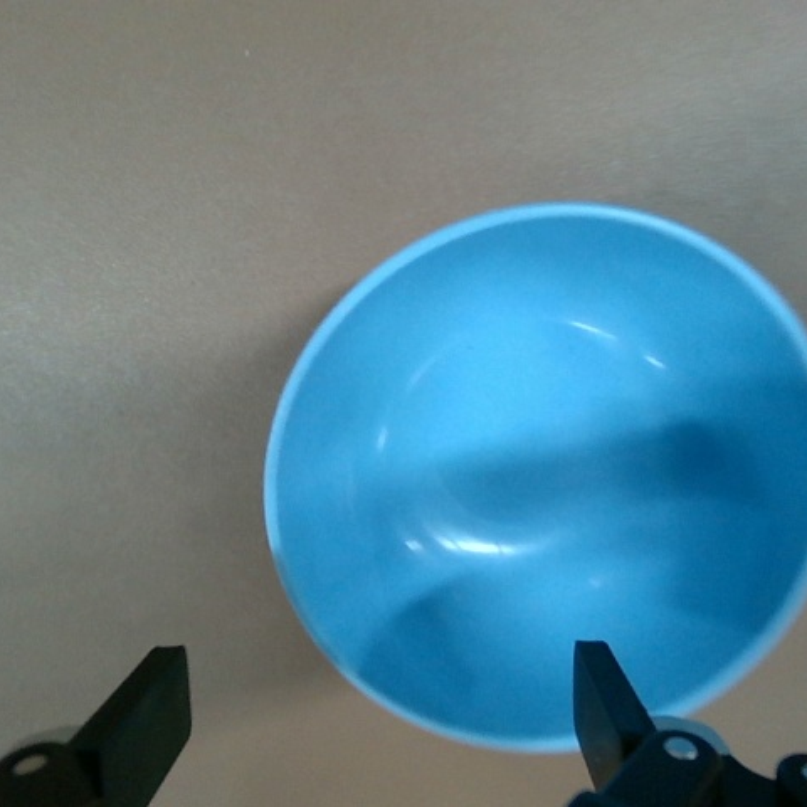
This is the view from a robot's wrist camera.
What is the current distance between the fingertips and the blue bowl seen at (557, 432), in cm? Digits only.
8.3

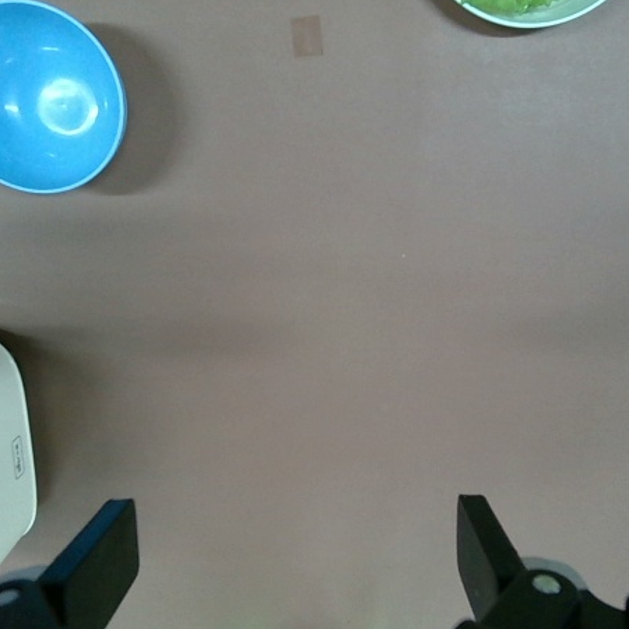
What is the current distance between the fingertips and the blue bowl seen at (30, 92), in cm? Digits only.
43.3

